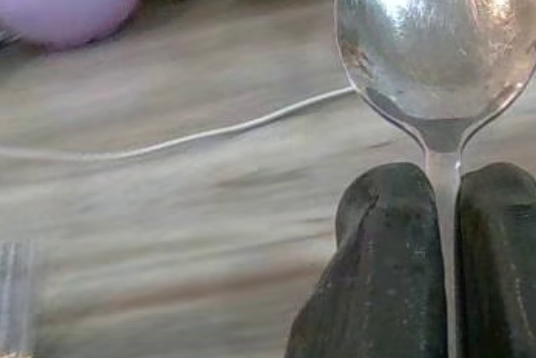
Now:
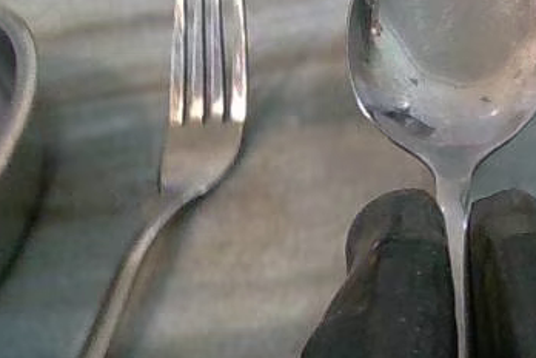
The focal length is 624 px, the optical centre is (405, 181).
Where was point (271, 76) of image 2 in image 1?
[57, 327]
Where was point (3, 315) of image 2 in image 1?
out of view
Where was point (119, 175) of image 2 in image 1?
out of view
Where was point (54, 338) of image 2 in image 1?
out of view
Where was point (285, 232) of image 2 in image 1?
out of view
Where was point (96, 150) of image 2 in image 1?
out of view
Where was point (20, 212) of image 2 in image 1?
out of view
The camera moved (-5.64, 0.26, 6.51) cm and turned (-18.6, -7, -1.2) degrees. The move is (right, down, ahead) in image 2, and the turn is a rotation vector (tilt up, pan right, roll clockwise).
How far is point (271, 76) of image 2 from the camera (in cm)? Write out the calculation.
In image 1: (57, 327)
Lens distortion: small
Corrected for the turn = (57, 327) rotated by (18.6, 7, 1.2) degrees = (156, 113)
Parallax in x = 156 − 271 = -115 px
Pixels from centre = 156 − 405 = -249 px
Depth = (focal length × move right − pixels from centre × move ahead) ÷ parallax = (624 × (-5.64) − (-249) × 6.51) ÷ (-115) = (-3519.36 − (-1620.99)) ÷ (-115) = -1898.37 ÷ (-115) = 16.5 cm
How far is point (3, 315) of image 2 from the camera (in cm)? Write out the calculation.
In image 1: out of view, so can't triangulate
Estimated depth ≈ 13.0 cm
